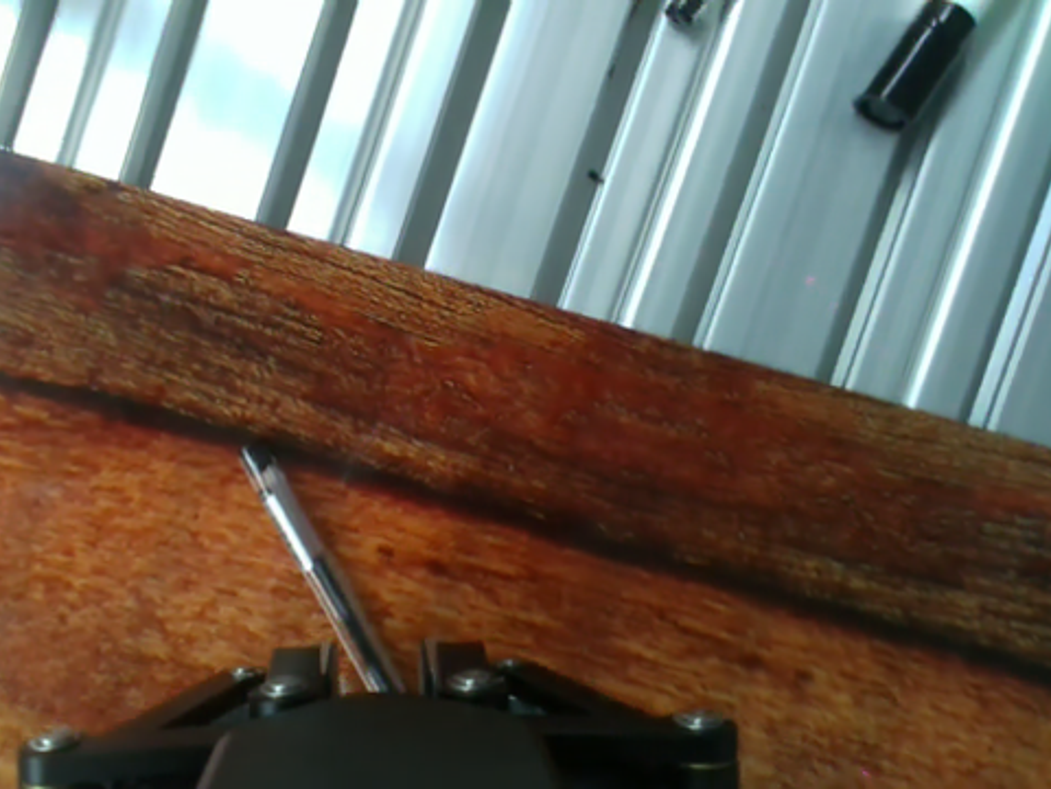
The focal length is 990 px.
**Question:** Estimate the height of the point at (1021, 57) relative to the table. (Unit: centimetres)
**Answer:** 0.0 cm

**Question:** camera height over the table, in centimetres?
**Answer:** 27.3 cm

